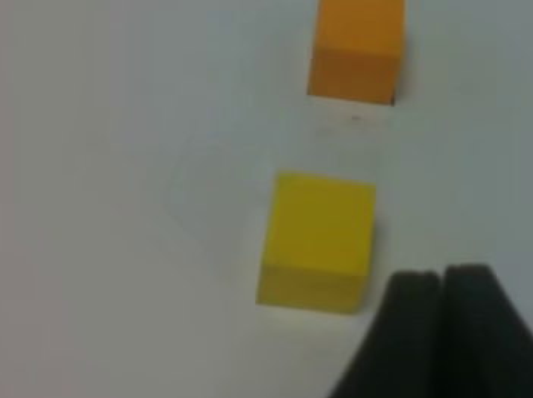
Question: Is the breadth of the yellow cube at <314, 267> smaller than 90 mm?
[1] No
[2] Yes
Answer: [2]

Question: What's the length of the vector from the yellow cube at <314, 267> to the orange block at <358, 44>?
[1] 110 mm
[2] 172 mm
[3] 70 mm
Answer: [1]

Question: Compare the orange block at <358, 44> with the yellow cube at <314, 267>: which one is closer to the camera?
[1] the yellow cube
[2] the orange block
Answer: [1]

